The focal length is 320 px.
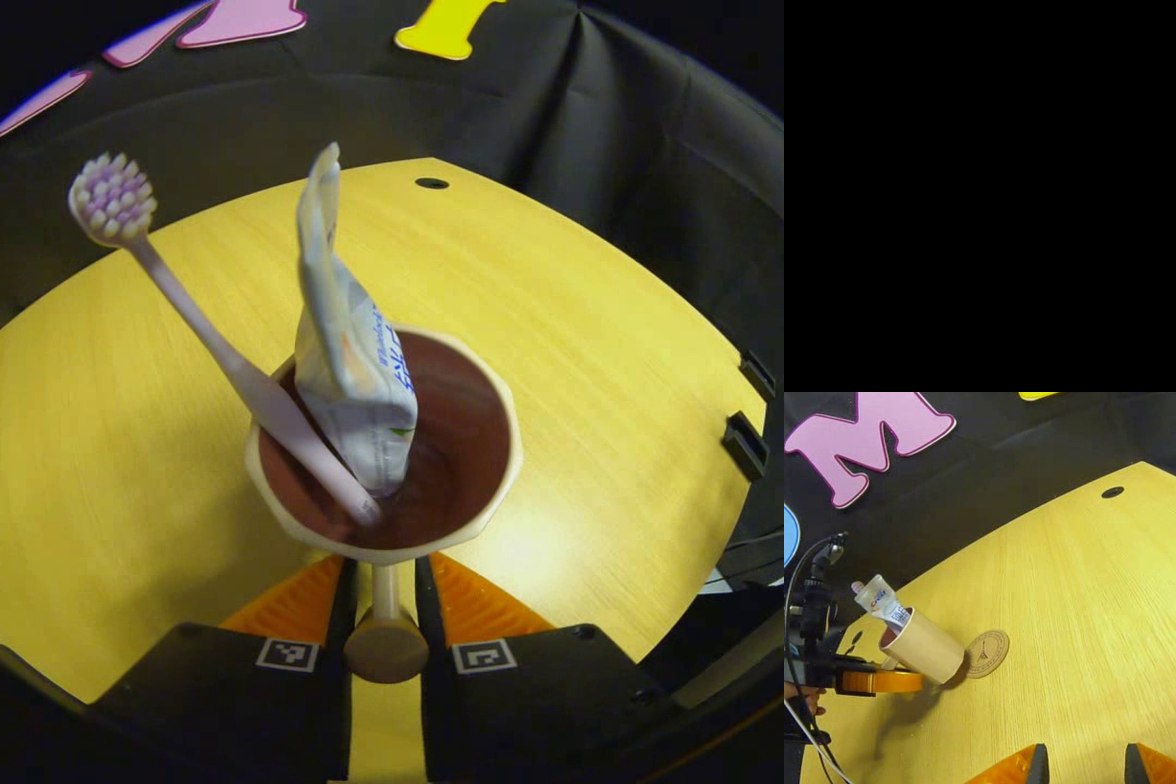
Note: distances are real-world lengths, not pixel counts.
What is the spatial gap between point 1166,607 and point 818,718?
853 mm

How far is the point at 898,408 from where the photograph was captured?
1.843 ft

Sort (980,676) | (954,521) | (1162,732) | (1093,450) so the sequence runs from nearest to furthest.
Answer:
(1162,732) < (980,676) < (1093,450) < (954,521)

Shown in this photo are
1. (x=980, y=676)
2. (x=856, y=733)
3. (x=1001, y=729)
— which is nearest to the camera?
(x=1001, y=729)

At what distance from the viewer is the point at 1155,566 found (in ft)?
1.122

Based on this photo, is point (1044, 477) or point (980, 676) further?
point (1044, 477)

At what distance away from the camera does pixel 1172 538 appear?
1.167 feet

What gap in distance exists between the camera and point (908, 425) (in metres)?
0.594

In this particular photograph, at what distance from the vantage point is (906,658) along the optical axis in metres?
0.376

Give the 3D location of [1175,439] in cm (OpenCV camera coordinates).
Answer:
(42.5, -42.7, 54.6)

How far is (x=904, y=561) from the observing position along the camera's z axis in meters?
0.857

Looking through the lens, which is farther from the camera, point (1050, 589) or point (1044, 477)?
point (1044, 477)

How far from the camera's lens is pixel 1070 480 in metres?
0.695

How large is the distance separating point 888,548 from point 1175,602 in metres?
0.732

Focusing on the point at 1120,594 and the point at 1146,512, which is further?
the point at 1146,512

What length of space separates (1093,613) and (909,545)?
0.602 m

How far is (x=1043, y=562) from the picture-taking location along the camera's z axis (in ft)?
1.737

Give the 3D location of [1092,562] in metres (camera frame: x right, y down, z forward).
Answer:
(0.167, -0.046, 0.438)

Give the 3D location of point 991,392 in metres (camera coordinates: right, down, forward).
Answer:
(-0.016, -0.483, 0.547)

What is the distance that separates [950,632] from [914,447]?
1.556 ft

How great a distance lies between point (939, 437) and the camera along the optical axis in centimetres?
62.2

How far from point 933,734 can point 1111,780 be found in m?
0.265

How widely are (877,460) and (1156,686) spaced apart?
736 millimetres
